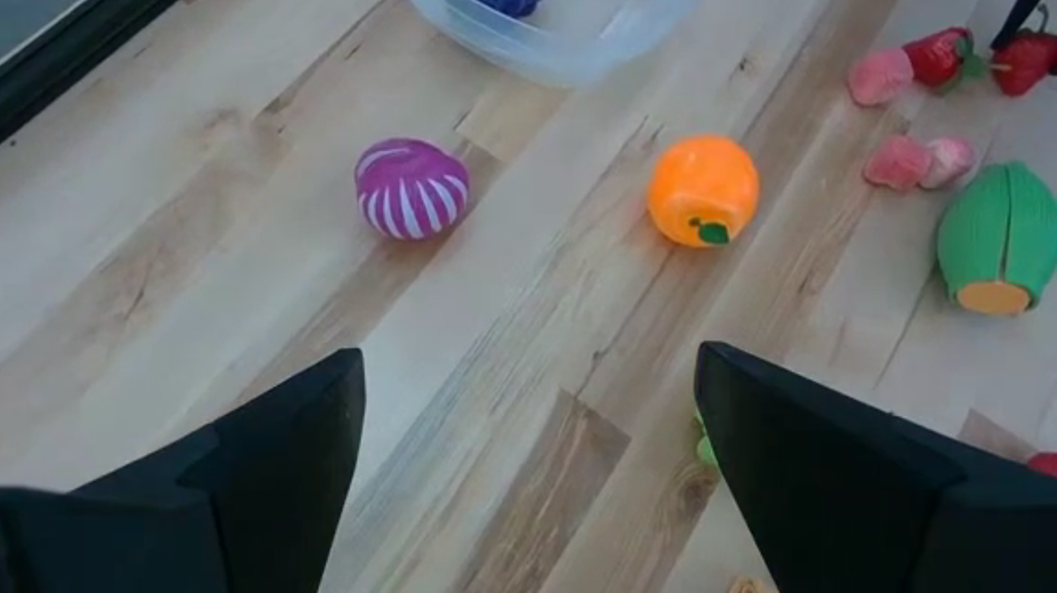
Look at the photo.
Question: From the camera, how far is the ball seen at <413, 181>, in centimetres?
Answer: About 27.3 centimetres

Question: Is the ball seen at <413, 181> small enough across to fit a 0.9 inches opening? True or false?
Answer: False

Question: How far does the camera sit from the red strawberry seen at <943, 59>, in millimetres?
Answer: About 346 millimetres

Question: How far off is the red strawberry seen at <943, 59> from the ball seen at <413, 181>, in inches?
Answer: About 12.7 inches

